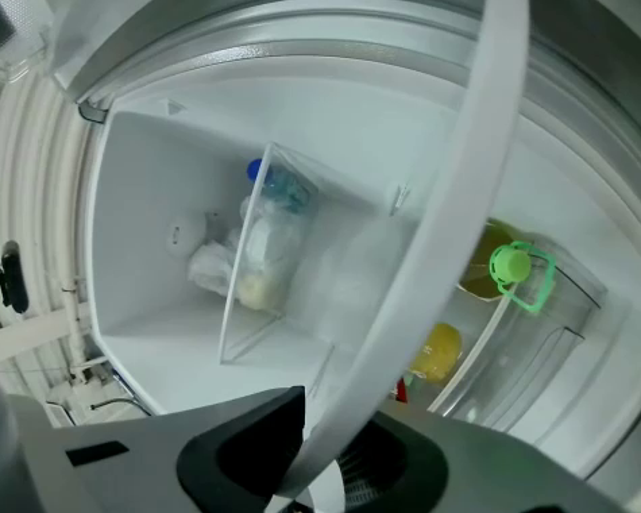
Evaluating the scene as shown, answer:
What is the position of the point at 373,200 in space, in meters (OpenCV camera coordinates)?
(0.112, -0.121, 0.428)

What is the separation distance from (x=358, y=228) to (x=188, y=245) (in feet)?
1.36

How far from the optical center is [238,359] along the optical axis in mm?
379

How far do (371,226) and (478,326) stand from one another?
0.34 m

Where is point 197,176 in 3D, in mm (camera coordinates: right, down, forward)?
(-265, -181, 398)

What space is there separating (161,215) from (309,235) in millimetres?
362

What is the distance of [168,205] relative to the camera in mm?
357

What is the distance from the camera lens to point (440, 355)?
0.25 m

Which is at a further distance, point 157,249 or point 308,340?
point 308,340

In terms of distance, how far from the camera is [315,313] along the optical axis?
575 millimetres

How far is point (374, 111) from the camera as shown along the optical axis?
142 mm

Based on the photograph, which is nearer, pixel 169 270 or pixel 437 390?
pixel 437 390

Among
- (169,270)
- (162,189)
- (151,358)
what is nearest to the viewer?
(151,358)

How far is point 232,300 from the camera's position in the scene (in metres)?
0.33

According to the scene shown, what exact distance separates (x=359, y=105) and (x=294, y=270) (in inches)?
18.74

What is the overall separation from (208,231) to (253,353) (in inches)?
12.50

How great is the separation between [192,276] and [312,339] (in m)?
0.36

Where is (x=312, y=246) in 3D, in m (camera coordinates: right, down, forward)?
(-0.022, -0.028, 0.566)

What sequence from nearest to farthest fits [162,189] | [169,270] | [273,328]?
[162,189], [169,270], [273,328]

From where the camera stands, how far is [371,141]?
19.2 cm

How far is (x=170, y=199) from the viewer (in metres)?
0.36

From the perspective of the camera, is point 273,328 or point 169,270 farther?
point 273,328

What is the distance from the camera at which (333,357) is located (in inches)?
19.69
